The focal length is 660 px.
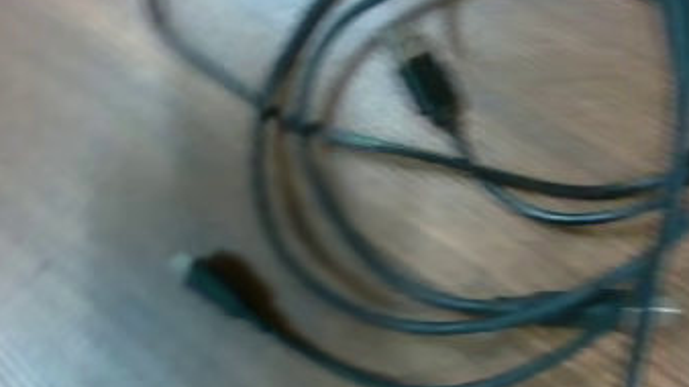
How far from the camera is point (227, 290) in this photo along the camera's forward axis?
8.90 inches

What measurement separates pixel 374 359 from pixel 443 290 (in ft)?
0.10

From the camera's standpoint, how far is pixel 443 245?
20.8cm

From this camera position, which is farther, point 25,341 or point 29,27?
point 29,27

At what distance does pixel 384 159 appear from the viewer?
21.9 cm

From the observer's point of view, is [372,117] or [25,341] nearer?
[372,117]

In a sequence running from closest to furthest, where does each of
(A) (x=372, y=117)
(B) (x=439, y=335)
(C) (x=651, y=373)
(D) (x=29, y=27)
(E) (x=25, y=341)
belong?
1. (C) (x=651, y=373)
2. (B) (x=439, y=335)
3. (A) (x=372, y=117)
4. (E) (x=25, y=341)
5. (D) (x=29, y=27)

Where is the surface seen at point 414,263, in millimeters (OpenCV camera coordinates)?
(22, 23, 209)

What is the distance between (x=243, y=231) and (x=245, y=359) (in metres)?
0.04

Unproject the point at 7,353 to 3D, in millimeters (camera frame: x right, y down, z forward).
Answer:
(-133, 63, 256)

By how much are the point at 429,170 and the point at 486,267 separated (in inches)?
1.43

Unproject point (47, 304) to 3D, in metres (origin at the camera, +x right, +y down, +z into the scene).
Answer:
(-0.115, 0.043, 0.253)

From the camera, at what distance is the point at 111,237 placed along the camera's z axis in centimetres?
24.9

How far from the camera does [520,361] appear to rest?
193 millimetres

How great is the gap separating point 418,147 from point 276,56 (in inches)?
2.49

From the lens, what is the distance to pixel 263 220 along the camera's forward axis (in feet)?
0.75

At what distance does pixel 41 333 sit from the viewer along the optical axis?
0.827ft

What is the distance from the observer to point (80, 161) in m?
0.26

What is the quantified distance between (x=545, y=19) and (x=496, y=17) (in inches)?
0.60

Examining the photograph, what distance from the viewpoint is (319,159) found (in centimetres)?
22.7

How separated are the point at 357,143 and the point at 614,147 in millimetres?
80

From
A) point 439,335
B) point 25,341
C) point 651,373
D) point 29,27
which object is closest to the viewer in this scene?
point 651,373

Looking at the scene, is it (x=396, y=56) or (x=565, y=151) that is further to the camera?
(x=396, y=56)
